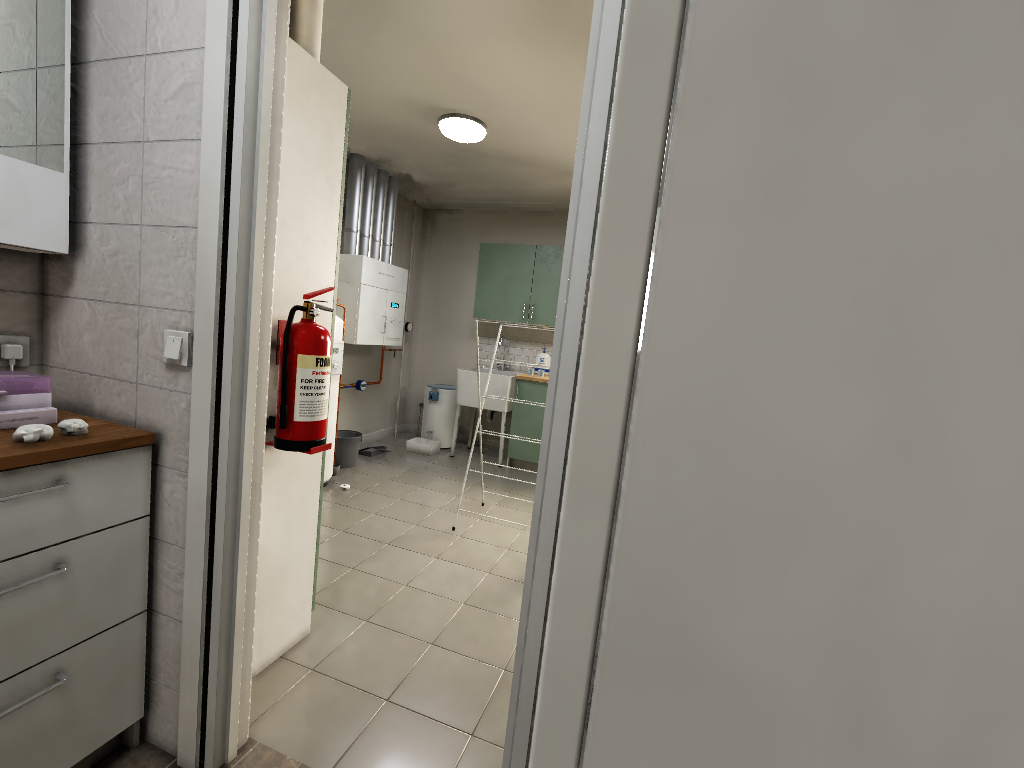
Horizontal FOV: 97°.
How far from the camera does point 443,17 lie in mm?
1883

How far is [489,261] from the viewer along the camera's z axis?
4.420 meters

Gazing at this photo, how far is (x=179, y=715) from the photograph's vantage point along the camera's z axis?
3.874 feet

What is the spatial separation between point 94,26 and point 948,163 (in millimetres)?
1764

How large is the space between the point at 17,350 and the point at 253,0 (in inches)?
42.89

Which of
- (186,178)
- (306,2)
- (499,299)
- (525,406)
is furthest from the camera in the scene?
(499,299)

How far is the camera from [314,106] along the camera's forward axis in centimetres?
142.0

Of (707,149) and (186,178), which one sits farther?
(186,178)

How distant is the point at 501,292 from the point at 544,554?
3750 millimetres

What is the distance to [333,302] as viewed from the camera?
5.323 feet

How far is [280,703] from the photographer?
1.421 meters

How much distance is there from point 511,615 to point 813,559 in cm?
211.0

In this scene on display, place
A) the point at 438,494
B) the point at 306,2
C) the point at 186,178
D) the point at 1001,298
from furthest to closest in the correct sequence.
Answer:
the point at 438,494 > the point at 306,2 > the point at 186,178 > the point at 1001,298

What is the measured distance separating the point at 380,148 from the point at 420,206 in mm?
1513

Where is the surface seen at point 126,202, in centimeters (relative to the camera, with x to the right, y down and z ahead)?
(-97.3, -45.8, 114.3)

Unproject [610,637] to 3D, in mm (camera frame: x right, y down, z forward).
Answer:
(33, 86, 153)

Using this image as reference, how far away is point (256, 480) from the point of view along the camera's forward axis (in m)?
1.189

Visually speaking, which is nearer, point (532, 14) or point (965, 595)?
point (965, 595)

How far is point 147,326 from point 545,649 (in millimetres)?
1380

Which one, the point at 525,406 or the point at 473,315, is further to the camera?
the point at 473,315

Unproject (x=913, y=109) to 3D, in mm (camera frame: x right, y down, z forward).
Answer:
(105, -72, 118)

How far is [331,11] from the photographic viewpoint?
192.4cm

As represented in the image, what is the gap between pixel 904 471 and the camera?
0.124m
